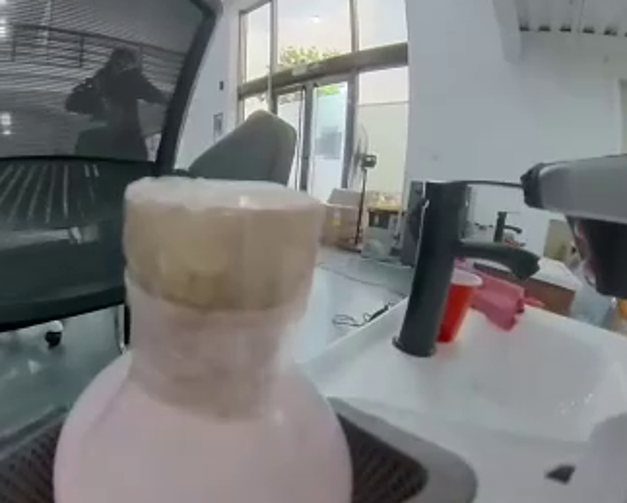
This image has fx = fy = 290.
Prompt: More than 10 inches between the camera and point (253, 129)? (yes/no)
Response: yes

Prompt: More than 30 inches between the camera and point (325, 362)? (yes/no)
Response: no

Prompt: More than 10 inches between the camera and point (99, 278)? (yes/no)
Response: yes

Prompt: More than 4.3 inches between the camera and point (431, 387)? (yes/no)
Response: yes

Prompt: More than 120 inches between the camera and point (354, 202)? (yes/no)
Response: yes

